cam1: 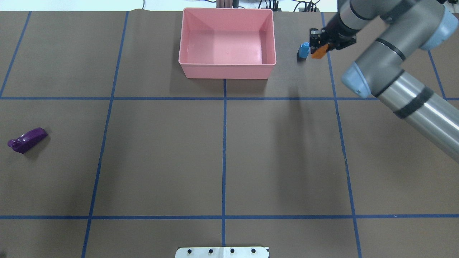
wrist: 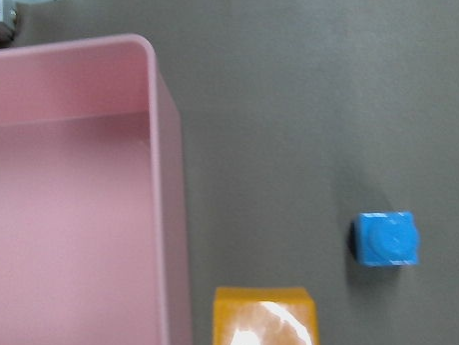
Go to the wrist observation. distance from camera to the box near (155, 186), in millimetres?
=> 241 mm
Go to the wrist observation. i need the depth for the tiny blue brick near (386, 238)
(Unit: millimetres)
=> 266 mm
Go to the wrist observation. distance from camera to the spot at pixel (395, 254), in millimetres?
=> 264 mm
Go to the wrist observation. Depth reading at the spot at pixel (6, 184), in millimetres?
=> 362 mm
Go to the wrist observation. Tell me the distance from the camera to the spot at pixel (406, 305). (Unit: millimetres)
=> 312 mm
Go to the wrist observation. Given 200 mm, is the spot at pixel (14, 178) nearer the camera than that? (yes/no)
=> no
